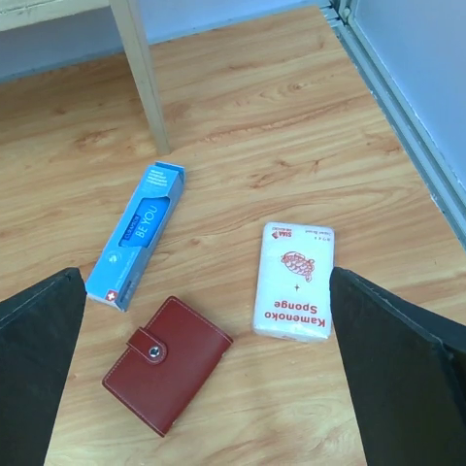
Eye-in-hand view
lateral correction for the red cover at pixel (x=154, y=379): Left
fingertip advance needed to reach the red cover at pixel (x=154, y=379): 5.3 cm
